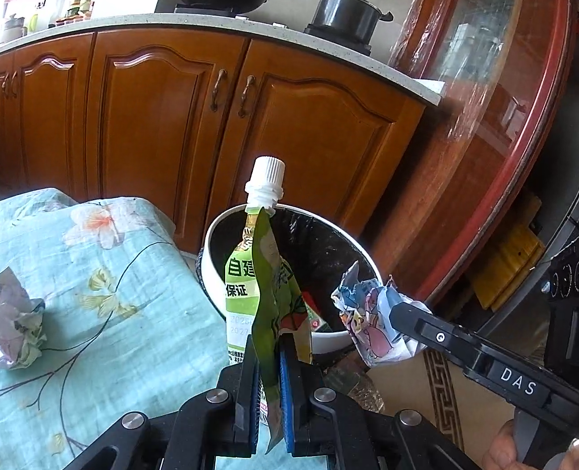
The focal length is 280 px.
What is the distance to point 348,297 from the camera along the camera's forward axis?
0.608 ft

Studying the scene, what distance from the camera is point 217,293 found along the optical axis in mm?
226

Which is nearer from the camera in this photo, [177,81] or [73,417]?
[73,417]

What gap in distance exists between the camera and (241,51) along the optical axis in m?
0.54

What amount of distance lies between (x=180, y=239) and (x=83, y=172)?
0.43 meters

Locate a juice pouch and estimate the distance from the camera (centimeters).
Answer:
(262, 275), 9.9 centimeters

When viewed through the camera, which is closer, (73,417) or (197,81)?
(73,417)

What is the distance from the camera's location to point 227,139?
672mm

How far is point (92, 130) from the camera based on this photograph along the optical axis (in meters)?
0.65

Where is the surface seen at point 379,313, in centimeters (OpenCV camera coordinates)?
(6.1, 5.1, 17.3)

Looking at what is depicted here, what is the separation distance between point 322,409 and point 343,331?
0.17 metres

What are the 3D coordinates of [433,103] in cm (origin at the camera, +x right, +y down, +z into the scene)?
(34.2, -32.2, 54.0)

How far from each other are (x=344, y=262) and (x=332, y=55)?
0.47 m

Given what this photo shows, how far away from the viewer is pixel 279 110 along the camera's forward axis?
0.62 meters

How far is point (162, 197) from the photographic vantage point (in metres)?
0.78

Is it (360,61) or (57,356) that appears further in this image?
(360,61)

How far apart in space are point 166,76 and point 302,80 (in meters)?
0.34

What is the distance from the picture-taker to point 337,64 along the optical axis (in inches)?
21.47
